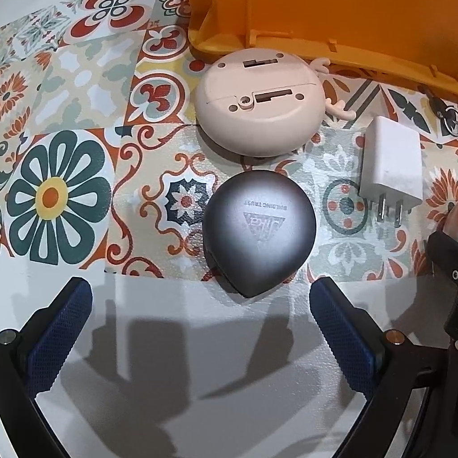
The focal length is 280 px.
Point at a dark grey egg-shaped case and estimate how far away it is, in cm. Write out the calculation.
Location: (260, 220)
Endpoints: (213, 261), (305, 194)
Apparent size = sqrt((305 - 213)^2 + (261 - 194)^2) = 114 px
Actual size ≈ 5.3 cm
Distance = focal length * actual size / apparent size = 280 * 5.3 / 114 = 13.0 cm
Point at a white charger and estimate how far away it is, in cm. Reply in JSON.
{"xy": [391, 174], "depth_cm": 12.1}
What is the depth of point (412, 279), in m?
0.126
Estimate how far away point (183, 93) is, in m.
0.173
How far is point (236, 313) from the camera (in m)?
0.136
